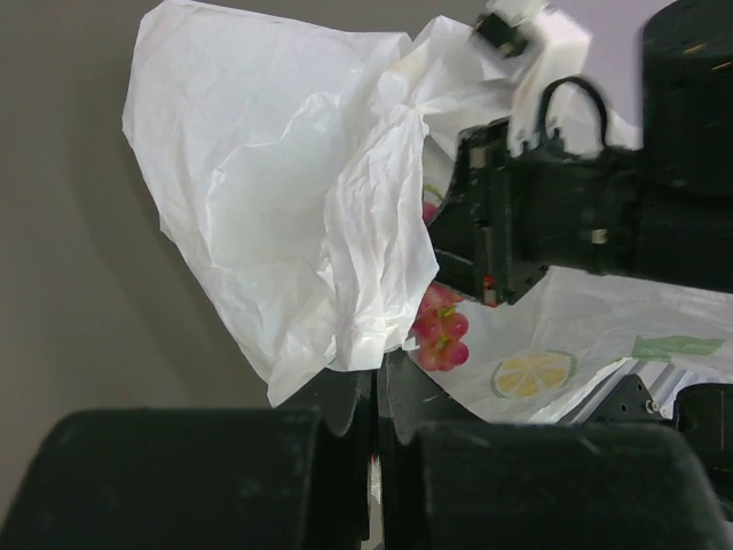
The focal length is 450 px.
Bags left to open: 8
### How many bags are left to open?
8 bags

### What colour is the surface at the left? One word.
Grey

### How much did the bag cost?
I can't tell the bag's price from the photo.

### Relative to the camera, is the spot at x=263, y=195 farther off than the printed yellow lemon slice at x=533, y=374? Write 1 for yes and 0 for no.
0

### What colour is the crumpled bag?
The crumpled bag is white.

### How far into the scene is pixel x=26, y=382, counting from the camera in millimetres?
Approx. 228 mm

